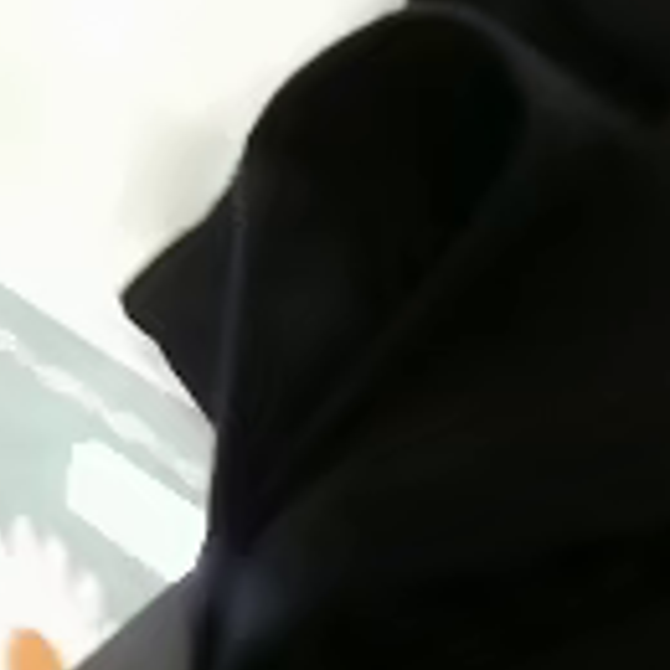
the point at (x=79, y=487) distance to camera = 402mm.
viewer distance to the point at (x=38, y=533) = 425mm.
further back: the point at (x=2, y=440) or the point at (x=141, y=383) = The point at (x=2, y=440).
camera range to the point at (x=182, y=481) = 365mm.
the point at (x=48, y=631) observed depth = 431mm.
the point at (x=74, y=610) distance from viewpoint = 418mm.
